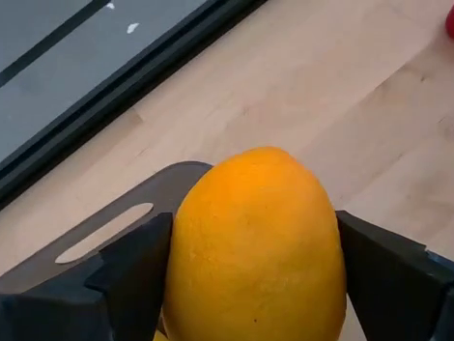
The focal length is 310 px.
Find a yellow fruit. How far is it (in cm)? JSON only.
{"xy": [256, 278], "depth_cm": 7.7}
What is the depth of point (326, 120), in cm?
21.9
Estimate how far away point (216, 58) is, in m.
0.246
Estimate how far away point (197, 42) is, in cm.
24.2
